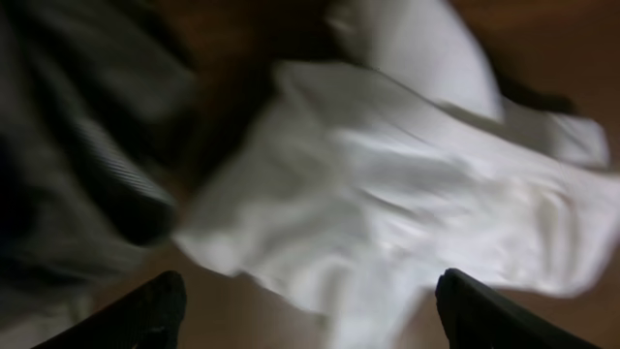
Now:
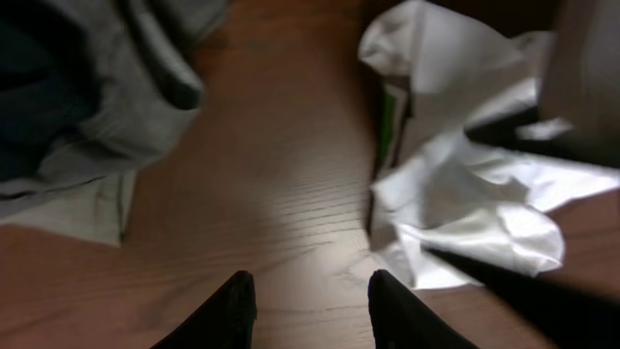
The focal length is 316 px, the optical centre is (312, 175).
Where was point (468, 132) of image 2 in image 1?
moved
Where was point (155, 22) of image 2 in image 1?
[97, 126]
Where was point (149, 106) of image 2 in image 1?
[102, 237]
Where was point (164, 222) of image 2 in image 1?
hidden
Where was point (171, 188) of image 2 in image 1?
[140, 284]
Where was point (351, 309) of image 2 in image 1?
out of view
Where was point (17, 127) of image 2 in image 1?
out of view
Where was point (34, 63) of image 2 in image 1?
out of view
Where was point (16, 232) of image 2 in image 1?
out of view
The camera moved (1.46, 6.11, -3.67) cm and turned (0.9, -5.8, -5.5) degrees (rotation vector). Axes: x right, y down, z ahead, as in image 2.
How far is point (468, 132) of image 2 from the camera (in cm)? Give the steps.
Same point in image 1: it moved, so can't triangulate
Depth by eye ~ 16.7 cm
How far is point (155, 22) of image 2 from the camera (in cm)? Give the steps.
Same point in image 1: (97, 126)
Lens distortion: small
Without the rotation = (97, 126) rotated by (-0.9, 5.8, 5.5) degrees = (146, 116)
Parallax in y = 116 - 22 = 94 px
Pixels from centre = 116 - 175 = -59 px
Depth = (focal length * move down - pixels from centre * move ahead) / parallax = (316 * 6.11 - (-59) * (-3.67)) / 94 = (1930.76 - 216.53) / 94 = 1714.23 / 94 = 18.2 cm
